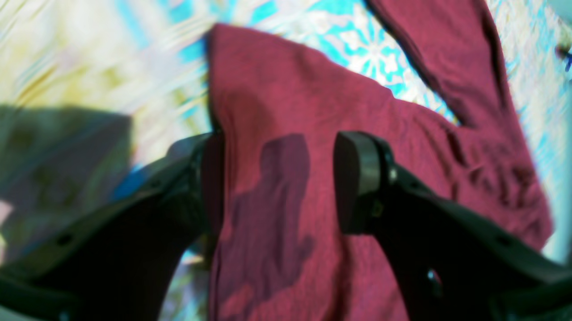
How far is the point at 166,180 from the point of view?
3.06 inches
